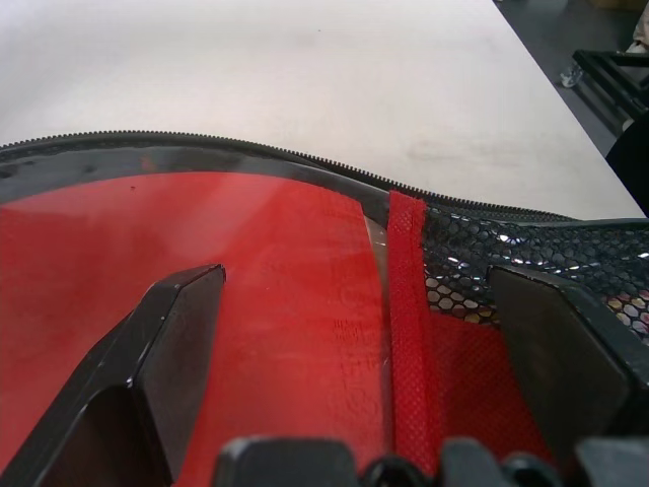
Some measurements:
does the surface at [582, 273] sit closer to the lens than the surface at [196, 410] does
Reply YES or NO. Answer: NO
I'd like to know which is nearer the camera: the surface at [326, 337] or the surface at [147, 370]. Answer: the surface at [147, 370]
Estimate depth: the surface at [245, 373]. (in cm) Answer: about 9 cm
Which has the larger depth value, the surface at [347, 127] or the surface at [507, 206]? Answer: the surface at [347, 127]
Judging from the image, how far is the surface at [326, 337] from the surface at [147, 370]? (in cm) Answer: about 5 cm
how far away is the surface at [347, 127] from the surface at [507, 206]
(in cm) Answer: about 8 cm
